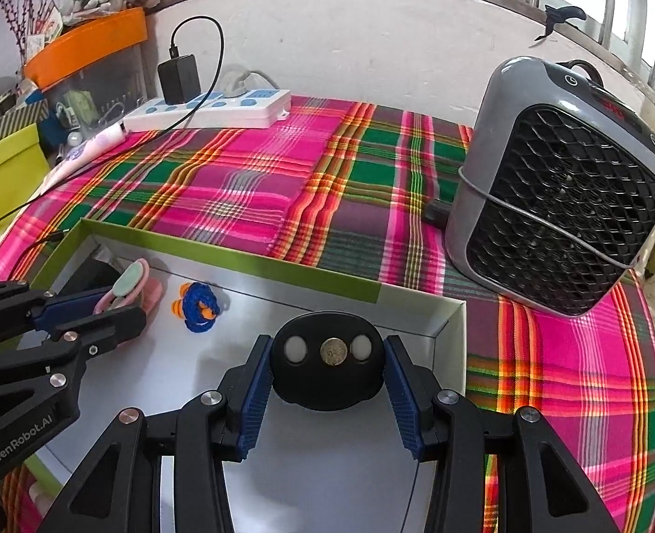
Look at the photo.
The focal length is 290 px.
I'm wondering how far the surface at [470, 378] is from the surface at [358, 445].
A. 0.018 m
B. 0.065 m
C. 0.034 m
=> B. 0.065 m
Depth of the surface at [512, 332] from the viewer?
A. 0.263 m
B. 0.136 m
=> B. 0.136 m
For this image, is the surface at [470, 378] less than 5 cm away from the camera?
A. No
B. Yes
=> A. No
